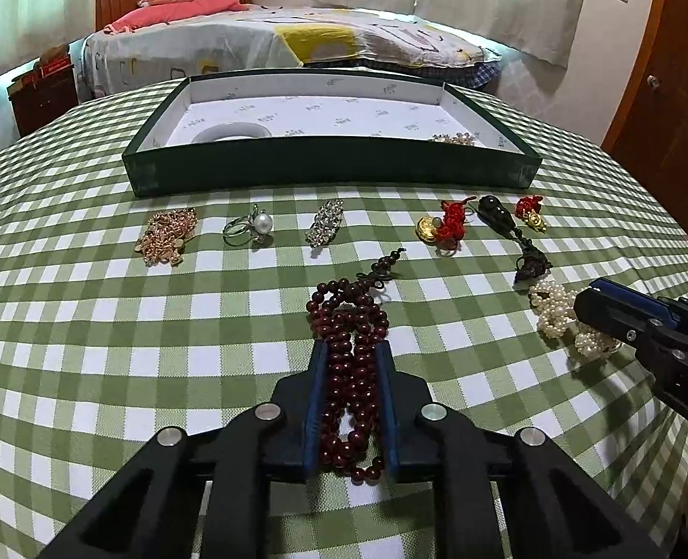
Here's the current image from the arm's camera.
Measured from the camera, is the green checked tablecloth near <91, 352> farther than the pearls near <552, 311>?
[A] Yes
[B] No
Answer: [B] No
distance camera the dark green tray near <330, 165>
[A] 20.5 cm
[B] 14.7 cm
Answer: [A] 20.5 cm
From the camera's viewpoint, is pixel <555, 161> closer in than the black tassel pendant near <508, 232>?
[A] No
[B] Yes
Answer: [A] No
